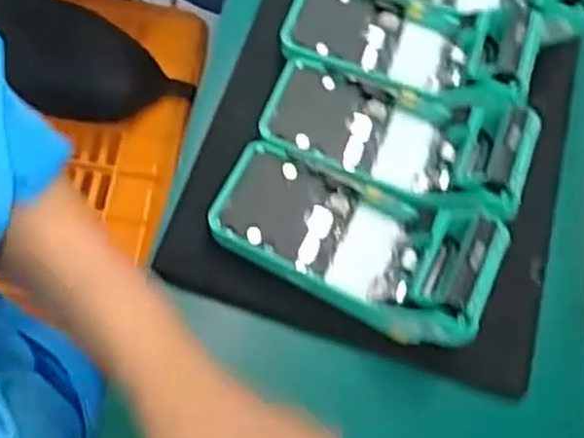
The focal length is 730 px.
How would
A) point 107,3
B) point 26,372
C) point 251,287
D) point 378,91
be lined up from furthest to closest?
point 107,3, point 378,91, point 251,287, point 26,372

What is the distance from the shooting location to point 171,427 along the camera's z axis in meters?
0.321

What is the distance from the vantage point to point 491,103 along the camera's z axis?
1.607 feet

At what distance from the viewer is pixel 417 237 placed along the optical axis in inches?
18.04

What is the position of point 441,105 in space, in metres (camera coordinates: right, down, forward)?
(0.104, -0.079, 0.513)

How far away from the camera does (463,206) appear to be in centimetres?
45.3

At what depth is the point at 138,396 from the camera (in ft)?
1.069

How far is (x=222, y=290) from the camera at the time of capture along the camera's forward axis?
46.6cm

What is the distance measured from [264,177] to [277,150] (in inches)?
0.87

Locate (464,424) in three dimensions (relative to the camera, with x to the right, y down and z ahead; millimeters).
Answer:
(186, 223, 798)

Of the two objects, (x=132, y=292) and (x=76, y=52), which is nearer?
(x=132, y=292)

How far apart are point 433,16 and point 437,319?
251mm

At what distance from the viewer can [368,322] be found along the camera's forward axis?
459mm

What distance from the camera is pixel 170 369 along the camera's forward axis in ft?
1.085

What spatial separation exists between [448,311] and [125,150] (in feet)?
1.661

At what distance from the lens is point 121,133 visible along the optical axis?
823 millimetres

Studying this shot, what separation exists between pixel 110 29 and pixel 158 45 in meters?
0.134

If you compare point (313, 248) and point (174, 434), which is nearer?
point (174, 434)

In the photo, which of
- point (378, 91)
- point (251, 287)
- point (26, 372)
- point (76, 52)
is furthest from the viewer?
point (76, 52)

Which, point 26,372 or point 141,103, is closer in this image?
point 26,372

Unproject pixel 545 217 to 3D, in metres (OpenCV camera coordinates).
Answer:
(0.180, -0.001, 0.526)

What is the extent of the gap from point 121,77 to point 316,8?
1.127ft

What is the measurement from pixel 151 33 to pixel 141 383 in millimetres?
672
